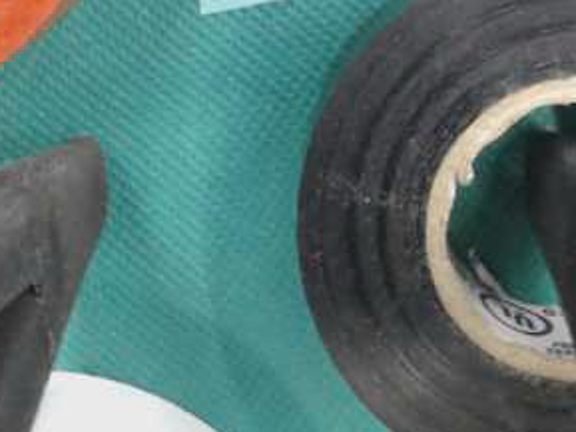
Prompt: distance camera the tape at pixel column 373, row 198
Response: About 15.1 centimetres from the camera.

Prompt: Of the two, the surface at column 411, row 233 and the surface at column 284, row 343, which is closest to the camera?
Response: The surface at column 411, row 233 is closest.

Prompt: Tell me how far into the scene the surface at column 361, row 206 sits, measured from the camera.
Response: 15.1 centimetres.

